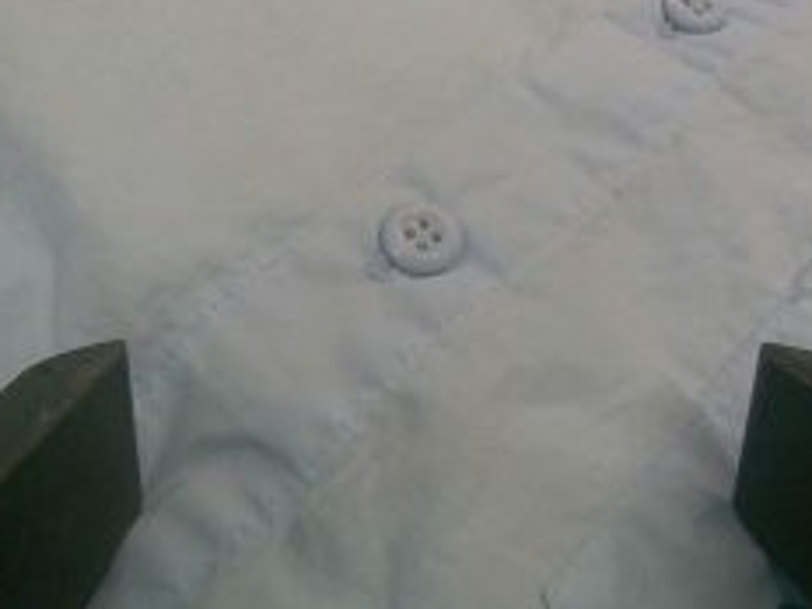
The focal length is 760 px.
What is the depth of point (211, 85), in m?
0.144
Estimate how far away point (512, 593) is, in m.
0.091
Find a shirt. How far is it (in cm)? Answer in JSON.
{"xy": [12, 141], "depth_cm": 12.7}
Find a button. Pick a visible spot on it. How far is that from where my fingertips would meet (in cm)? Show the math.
Where the fingertips would meet: at (430, 387), depth ≈ 11.2 cm
Button: at (418, 229), depth ≈ 11.8 cm
Forward = object depth − fingertip depth = 11.8 − 11.2 = 0.6 cm
Right of the fingertips ≈ -0.1 cm
Down from the fingertips ≈ -2.4 cm
Distance = √(forward² + right² + down²) = √(0.6² + (-0.1)² + (-2.4)²) = 2.5 cm
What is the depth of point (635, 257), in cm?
12.1
